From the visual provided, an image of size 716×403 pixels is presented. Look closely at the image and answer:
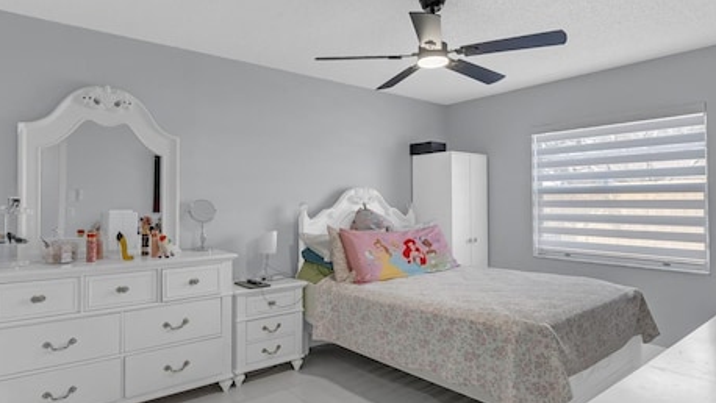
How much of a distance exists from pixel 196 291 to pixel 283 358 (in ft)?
3.00

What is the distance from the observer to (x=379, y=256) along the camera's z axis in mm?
3540

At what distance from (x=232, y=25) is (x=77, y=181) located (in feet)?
4.80

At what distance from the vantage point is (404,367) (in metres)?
2.90

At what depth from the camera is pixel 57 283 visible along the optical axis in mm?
2455

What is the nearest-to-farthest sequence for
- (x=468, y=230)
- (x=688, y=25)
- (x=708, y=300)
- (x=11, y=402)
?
(x=11, y=402)
(x=688, y=25)
(x=708, y=300)
(x=468, y=230)

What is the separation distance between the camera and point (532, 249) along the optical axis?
4.71 metres

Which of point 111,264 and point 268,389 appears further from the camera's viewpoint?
point 268,389

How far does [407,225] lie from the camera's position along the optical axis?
476 centimetres

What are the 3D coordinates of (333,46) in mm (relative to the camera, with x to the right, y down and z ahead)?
(-186, -1158, 3344)

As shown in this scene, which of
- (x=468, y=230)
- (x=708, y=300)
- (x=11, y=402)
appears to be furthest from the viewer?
(x=468, y=230)

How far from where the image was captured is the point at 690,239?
3.76 m

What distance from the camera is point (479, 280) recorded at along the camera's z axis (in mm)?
3459

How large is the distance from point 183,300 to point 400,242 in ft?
5.70

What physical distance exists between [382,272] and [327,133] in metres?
1.52

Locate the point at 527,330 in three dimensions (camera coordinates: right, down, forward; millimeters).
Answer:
(854, 653, 2372)

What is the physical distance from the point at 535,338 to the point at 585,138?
2.68 metres

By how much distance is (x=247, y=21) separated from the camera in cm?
287

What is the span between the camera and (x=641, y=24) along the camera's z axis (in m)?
3.06

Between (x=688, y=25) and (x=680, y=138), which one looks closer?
(x=688, y=25)

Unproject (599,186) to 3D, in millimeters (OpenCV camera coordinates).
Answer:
(2191, -139, 4271)

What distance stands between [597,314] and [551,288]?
42 cm

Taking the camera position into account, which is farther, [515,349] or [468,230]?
[468,230]
